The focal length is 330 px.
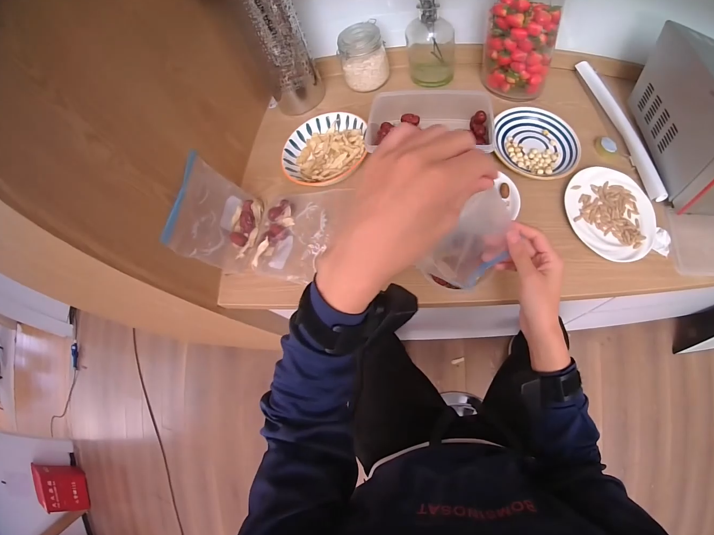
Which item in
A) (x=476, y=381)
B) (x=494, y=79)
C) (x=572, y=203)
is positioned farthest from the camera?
(x=476, y=381)

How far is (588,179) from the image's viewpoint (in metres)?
0.47

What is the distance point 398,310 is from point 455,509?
0.23 meters

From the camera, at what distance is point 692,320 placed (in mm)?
852

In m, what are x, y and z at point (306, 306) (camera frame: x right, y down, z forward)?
(-0.043, 0.032, 0.273)

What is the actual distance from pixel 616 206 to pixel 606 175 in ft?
0.23

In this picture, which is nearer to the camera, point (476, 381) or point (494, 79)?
point (494, 79)

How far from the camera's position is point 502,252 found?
371 millimetres

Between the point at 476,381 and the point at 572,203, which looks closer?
the point at 572,203

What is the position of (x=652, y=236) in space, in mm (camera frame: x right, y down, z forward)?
(499, -54, 395)

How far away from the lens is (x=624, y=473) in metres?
0.82

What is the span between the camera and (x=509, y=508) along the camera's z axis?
0.25 metres

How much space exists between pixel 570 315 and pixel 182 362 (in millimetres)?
1575

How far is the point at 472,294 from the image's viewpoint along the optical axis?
1.515 feet

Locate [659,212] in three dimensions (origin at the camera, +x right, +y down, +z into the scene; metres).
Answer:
(0.557, -0.105, 0.416)

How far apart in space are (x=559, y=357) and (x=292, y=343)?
0.987 feet

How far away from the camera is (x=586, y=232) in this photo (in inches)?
17.46

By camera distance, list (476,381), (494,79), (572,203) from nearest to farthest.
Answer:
(572,203) < (494,79) < (476,381)

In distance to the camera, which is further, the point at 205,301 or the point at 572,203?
the point at 205,301

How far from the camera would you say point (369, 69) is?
60.2 cm

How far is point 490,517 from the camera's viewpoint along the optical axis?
0.24m

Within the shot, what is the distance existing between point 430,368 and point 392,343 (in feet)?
1.56

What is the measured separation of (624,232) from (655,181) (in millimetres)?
148
